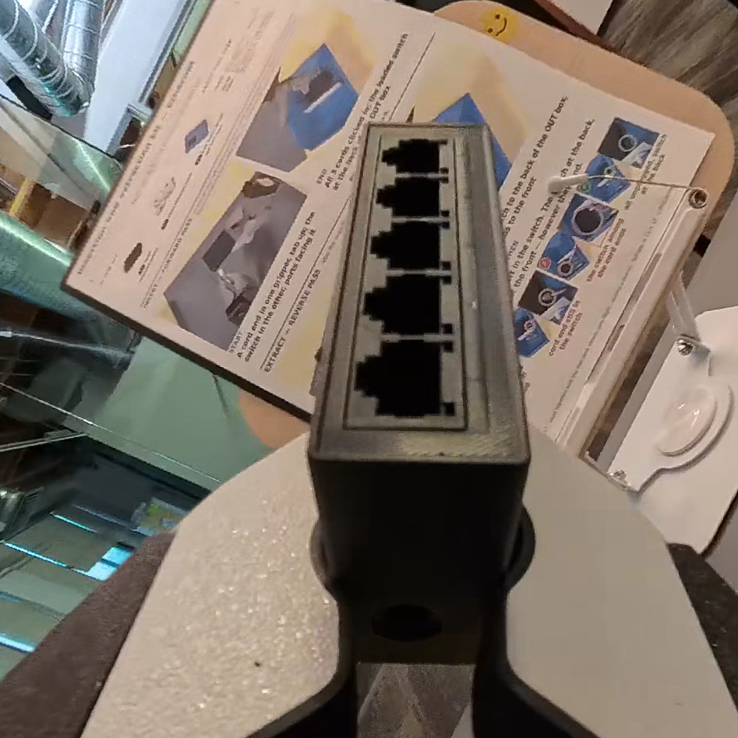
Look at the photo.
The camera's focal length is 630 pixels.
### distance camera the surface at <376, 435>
About 7.0 centimeters

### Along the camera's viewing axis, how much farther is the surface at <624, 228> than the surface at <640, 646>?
About 34.6 centimeters

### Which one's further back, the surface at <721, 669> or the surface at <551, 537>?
The surface at <551, 537>

